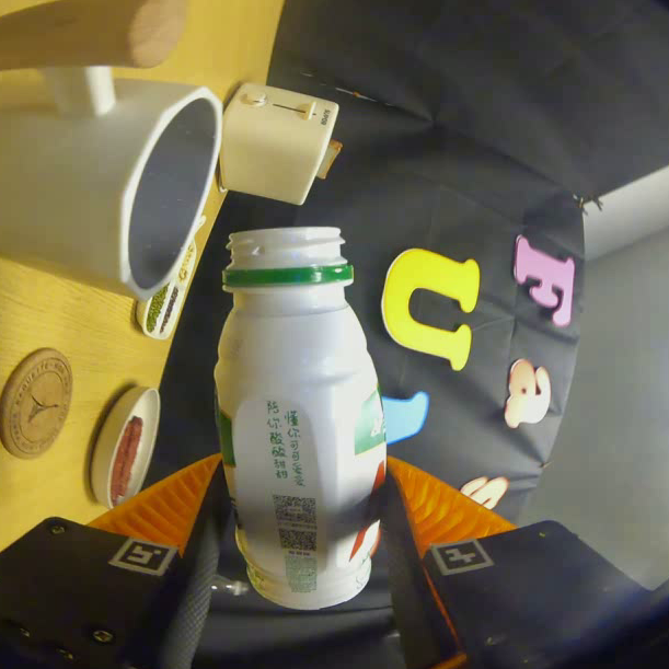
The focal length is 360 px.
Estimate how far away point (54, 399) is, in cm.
22.8
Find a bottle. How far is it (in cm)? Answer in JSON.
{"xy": [302, 434], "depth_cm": 8.7}
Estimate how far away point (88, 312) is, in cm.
27.4
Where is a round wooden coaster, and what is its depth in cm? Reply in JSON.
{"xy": [34, 401], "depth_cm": 19.6}
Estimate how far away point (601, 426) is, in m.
1.248
